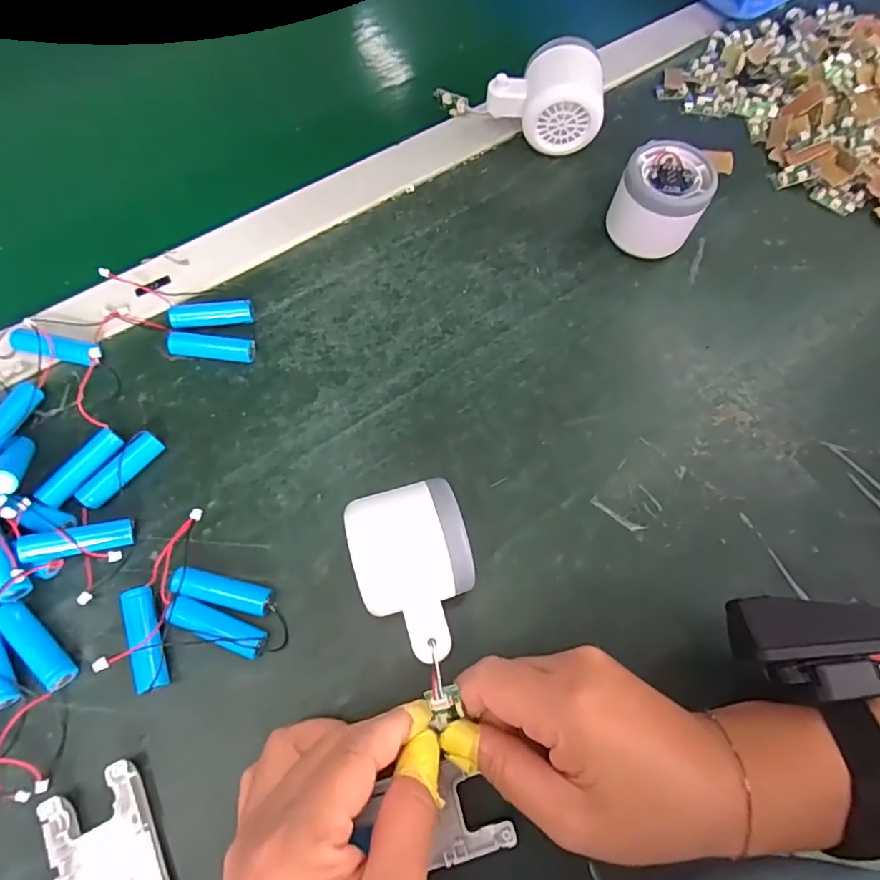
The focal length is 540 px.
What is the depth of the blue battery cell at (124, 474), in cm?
30.5
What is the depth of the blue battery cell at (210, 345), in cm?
33.8
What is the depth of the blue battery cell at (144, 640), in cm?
27.4
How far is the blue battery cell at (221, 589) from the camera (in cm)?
28.5
